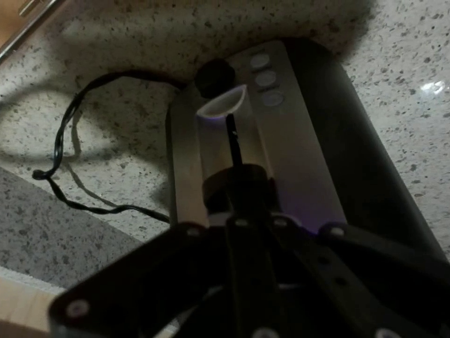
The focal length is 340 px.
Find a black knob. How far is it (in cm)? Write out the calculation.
Pixel: (215, 75)
Endpoints: (196, 88), (232, 68)
Apparent size = √((232 - 196)² + (88 - 68)²) = 41 px
Physical size ≈ 2.8 cm
Depth = focal length · physical size / apparent size = 340 · 2.8 / 41 = 23.2 cm
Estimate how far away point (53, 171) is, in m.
0.291
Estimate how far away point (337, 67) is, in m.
0.250
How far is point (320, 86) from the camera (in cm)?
21.9
